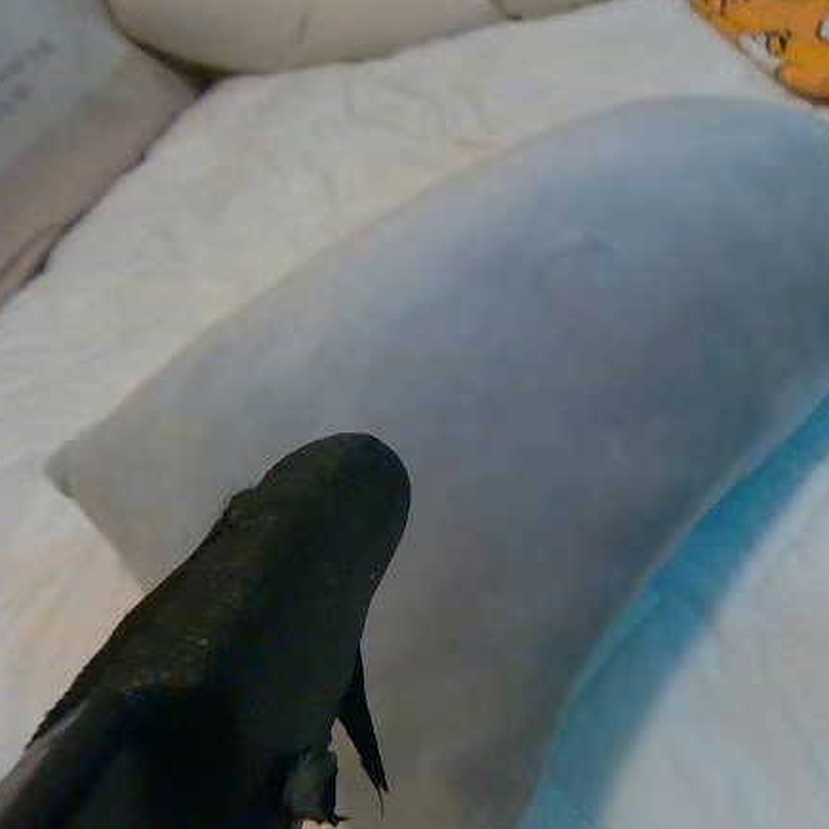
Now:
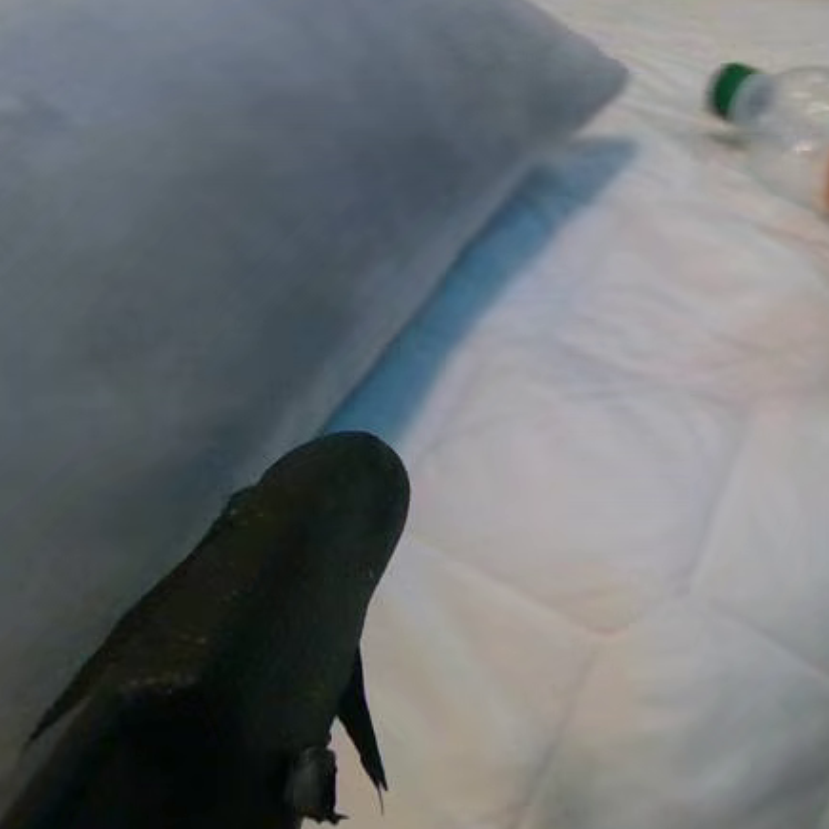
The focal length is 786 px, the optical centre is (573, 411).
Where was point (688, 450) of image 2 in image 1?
out of view
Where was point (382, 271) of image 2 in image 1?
[793, 388]
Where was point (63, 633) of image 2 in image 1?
[570, 620]
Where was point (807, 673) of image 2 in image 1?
out of view
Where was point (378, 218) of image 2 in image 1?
[799, 345]
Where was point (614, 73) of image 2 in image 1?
out of view
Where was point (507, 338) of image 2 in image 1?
out of view
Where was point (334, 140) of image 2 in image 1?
[781, 281]
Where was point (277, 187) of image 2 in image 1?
[739, 313]
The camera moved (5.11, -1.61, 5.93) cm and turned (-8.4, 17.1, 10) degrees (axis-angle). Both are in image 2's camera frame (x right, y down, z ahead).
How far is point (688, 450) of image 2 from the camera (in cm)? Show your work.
In image 1: out of view, so can't triangulate
Depth ≈ 30.6 cm
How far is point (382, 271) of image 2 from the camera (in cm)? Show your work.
In image 1: (793, 388)
Lens distortion: small
Corrected for the turn = (793, 388) rotated by (8.4, -17.1, -10) degrees = (538, 257)
Disparity in x = 538 - 382 = 156 px
Pixels from centre = 538 - 573 = -35 px
Depth = (focal length × move right - pixels from centre × move ahead) / disparity = (786 × 5.11 - (-35) × 5.93) / 156 = (4016.46 - (-207.55)) / 156 = 4224.01 / 156 = 27.1 cm
